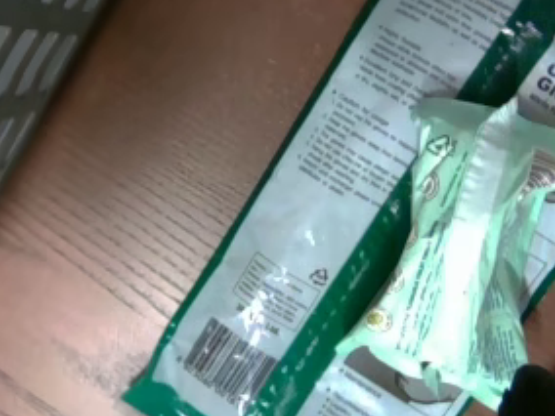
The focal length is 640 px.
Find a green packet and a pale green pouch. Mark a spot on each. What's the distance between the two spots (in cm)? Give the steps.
Green packet: pixel (554, 6), depth: about 26.1 cm
Pale green pouch: pixel (497, 163), depth: about 23.5 cm
Difference across the image: about 7.4 cm
Depth difference = 26.1 - 23.5 = 2.6 cm
Straight-line distance = sqrt(difference across the image^2 + depth difference^2) = sqrt(7.4^2 + 2.6^2) = 7.8 cm
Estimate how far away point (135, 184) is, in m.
0.307
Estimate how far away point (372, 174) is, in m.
0.276
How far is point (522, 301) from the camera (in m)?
0.279
